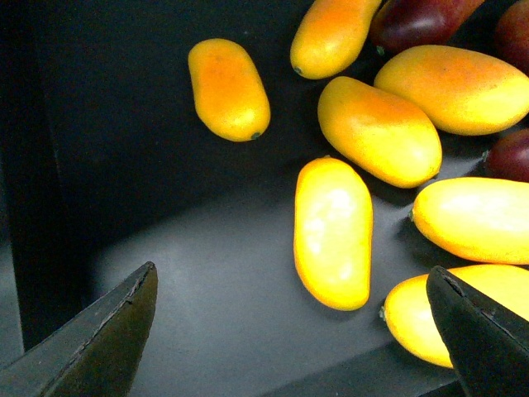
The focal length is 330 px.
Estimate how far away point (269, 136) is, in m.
0.317
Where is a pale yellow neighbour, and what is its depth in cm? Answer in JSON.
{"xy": [476, 216], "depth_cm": 22.1}
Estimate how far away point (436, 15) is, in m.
0.278
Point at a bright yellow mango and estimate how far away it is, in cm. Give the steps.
Pixel: (332, 233)
Opposite edges: (333, 158), (333, 308)
Span in the image = 308 - 158 = 150 px
True span ~ 11.4 cm
Distance = focal length * true span / span in the image = 330 * 11.4 / 150 = 25.1 cm
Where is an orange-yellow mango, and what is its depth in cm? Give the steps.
Pixel: (378, 127)
Opposite edges: (319, 99), (440, 165)
Span in the image = sqrt((440 - 319)**2 + (165 - 99)**2) = 138 px
True span ~ 11.4 cm
Distance = focal length * true span / span in the image = 330 * 11.4 / 138 = 27.3 cm
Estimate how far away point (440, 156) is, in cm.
25.4
